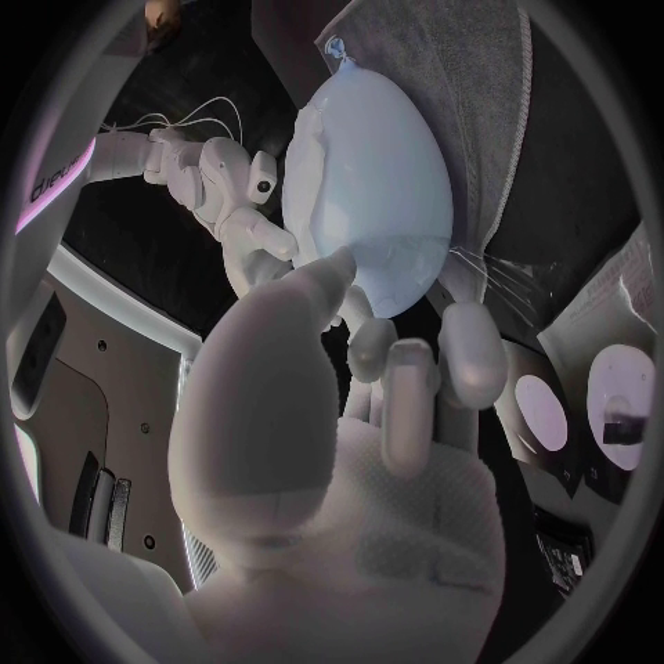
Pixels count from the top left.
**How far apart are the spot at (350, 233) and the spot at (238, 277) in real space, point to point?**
Estimated: 17.3 centimetres.

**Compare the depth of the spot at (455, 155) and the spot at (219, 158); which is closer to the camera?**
the spot at (455, 155)

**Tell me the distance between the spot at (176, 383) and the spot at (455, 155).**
Roughly 180.9 centimetres in a straight line.

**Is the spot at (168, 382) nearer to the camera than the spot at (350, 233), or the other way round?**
Closer: the spot at (350, 233)

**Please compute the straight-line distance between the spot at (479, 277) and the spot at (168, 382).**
179.3 centimetres or so.

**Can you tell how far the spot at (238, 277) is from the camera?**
Close to 22.8 centimetres.

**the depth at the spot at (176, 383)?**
That's 118.8 centimetres.

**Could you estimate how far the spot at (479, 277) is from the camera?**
The spot at (479, 277) sits about 17.1 centimetres away.

